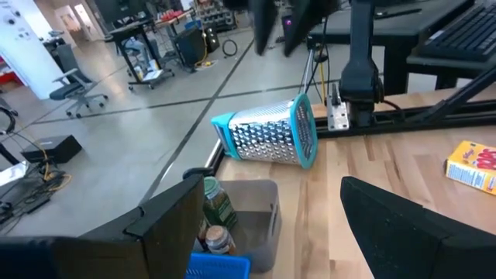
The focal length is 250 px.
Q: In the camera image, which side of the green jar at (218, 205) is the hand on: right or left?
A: Right
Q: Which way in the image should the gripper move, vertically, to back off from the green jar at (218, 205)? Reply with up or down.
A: Up
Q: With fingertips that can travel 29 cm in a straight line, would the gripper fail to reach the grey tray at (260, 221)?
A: Yes
